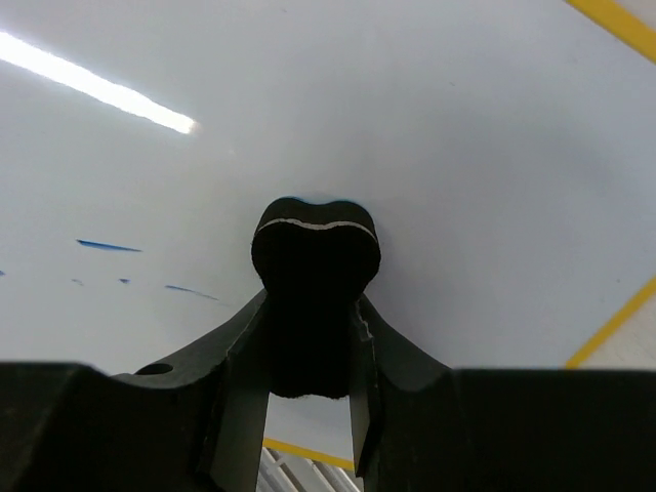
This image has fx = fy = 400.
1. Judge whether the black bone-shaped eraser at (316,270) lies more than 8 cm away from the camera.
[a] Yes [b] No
a
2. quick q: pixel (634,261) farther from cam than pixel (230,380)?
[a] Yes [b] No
a
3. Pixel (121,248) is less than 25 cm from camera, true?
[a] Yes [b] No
a
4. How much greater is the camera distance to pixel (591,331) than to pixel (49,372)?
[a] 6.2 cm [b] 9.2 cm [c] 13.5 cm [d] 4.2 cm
c
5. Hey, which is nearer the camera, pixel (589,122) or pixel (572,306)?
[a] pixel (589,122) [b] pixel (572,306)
a
